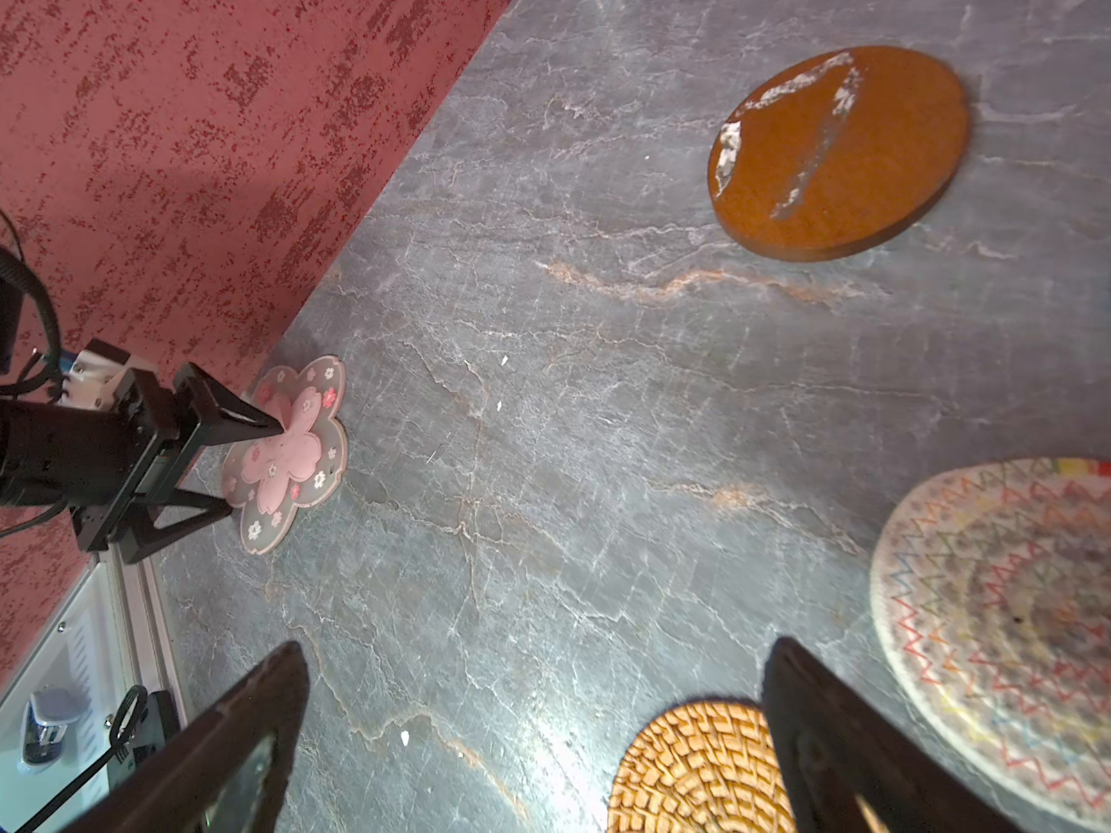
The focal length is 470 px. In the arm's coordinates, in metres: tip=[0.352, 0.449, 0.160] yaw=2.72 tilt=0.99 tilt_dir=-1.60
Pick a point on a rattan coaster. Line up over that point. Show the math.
Rattan coaster: pixel (696, 779)
Spot straight below the gripper: (683, 646)
Gap right in the picture ≈ -0.001 m
Gap up in the picture ≈ -0.045 m
Picture right, in the arm's axes = (cos(yaw), sin(yaw)) = (cos(2.72), sin(2.72)) = (-0.912, 0.409)
Picture up, in the arm's axes = (-sin(yaw), cos(yaw)) = (-0.409, -0.912)
Move = gap right * picture right + gap up * picture up = -0.001 * (-0.912, 0.409) + (-0.045) * (-0.409, -0.912) = (0.019, 0.041) m
Goal = tip + move = (0.352, 0.449) + (0.019, 0.041) = (0.371, 0.490) m
Distance to move = sqrt(0.019^2 + 0.041^2) = 0.045 m
Already lined up (within 0.02 m)? 0.045 >= 0.02, so no
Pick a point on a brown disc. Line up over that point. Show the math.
Brown disc: pixel (835, 157)
Spot straight below the gripper: (683, 646)
Gap right in the picture ≈ 0.105 m
Gap up in the picture ≈ 0.201 m
Picture right, in the arm's axes = (cos(yaw), sin(yaw)) = (cos(2.72), sin(2.72)) = (-0.912, 0.409)
Picture up, in the arm's axes = (-sin(yaw), cos(yaw)) = (-0.409, -0.912)
Move = gap right * picture right + gap up * picture up = 0.105 * (-0.912, 0.409) + 0.201 * (-0.409, -0.912) = (-0.178, -0.140) m
Goal = tip + move = (0.352, 0.449) + (-0.178, -0.140) = (0.174, 0.309) m
Distance to move = sqrt((-0.178)^2 + (-0.140)^2) = 0.226 m
Already lined up (within 0.02 m)? 0.226 >= 0.02, so no
